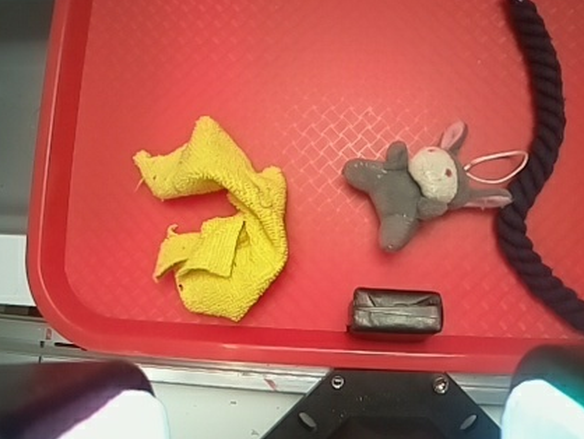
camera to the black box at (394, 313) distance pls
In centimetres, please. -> approx. 24.0 cm
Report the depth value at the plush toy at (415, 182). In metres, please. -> approx. 0.255 m
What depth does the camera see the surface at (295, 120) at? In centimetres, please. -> approx. 29.5 cm
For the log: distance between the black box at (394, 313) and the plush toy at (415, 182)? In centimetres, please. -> approx. 7.3 cm
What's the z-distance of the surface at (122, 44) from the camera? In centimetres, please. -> approx. 31.2 cm
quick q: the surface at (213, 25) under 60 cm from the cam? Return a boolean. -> true
